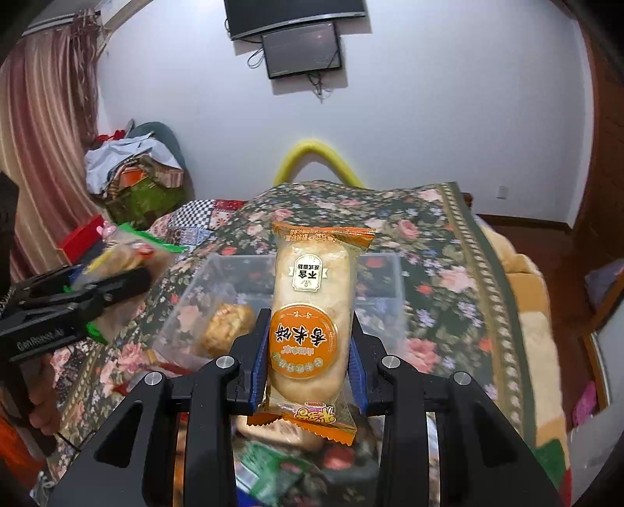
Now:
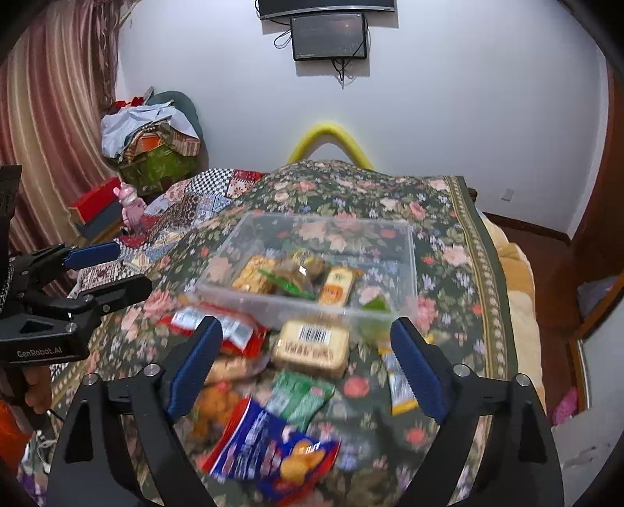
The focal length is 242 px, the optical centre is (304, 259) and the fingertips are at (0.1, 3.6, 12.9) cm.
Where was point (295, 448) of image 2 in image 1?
out of view
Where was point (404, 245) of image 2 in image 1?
[393, 276]
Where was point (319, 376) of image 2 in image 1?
[294, 449]
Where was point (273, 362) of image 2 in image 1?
[241, 432]
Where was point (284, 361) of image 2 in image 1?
[249, 434]
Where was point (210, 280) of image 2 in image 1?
[180, 331]
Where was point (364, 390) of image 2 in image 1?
[348, 462]
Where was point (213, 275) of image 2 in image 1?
[183, 325]
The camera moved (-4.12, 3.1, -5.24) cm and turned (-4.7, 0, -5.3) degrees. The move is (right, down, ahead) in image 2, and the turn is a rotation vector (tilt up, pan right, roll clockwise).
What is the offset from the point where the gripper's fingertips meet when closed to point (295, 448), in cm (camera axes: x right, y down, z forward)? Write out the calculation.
Match in image 1: out of view, so can't triangulate
Estimated depth ≈ 15.7 cm
Right of the camera ≈ -0.8 cm
Down from the camera ≈ 16.0 cm
Offset = (right, down, depth) - fingertips = (-0.8, 16.0, 15.7) - (0.1, 3.6, 12.9) = (-0.9, 12.4, 2.8) cm
Would closing now pinch that exact spot? no
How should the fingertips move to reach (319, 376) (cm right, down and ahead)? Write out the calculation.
Match in image 1: (294, 449)
Lens distortion: too large to triangulate
Estimated depth ≈ 23.2 cm
Right of the camera ≈ 1.6 cm
Down from the camera ≈ 12.3 cm
Offset = (right, down, depth) - fingertips = (1.6, 12.3, 23.2) - (0.1, 3.6, 12.9) = (1.5, 8.7, 10.3) cm
Would closing now pinch that exact spot? no
